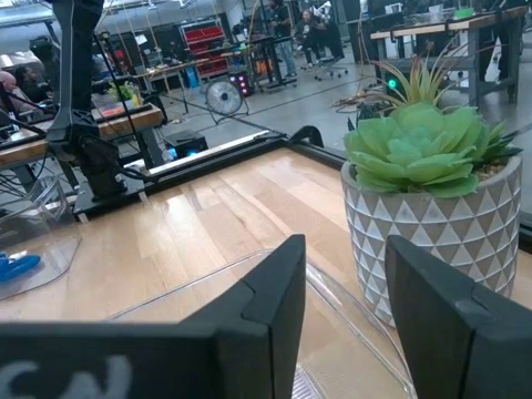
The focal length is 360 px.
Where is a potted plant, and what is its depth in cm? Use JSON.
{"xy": [430, 171], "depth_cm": 21.0}
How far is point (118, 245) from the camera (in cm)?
54.1
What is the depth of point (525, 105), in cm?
332.5
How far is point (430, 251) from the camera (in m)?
0.239
